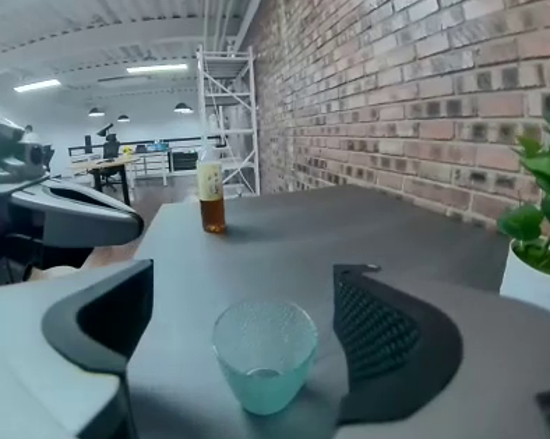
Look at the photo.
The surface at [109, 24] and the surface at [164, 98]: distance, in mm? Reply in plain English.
1891 millimetres or so.
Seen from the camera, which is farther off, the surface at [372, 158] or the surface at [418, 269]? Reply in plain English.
Probably the surface at [372, 158].
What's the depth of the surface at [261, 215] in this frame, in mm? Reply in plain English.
That's 618 millimetres.
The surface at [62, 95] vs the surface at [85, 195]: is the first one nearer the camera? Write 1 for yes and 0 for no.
0
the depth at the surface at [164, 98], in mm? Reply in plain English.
It's about 3503 millimetres away.
